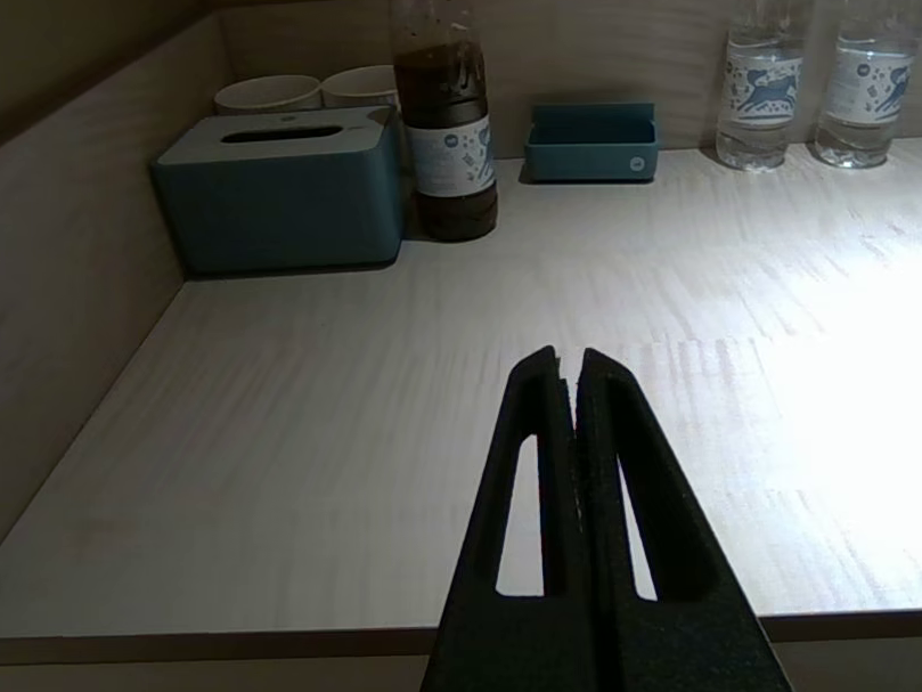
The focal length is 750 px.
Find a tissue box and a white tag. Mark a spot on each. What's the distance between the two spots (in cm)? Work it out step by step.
Tissue box: at (279, 195), depth: about 51.8 cm
White tag: at (451, 149), depth: about 53.5 cm
Offset in the image plane: about 12.5 cm
Depth offset = 53.5 - 51.8 = 1.7 cm
Distance = sqrt(offset in the image plane^2 + depth offset^2) = sqrt(12.5^2 + 1.7^2) = 12.6 cm
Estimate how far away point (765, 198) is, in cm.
61.4
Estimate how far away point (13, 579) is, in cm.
33.8
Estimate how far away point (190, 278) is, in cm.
56.3
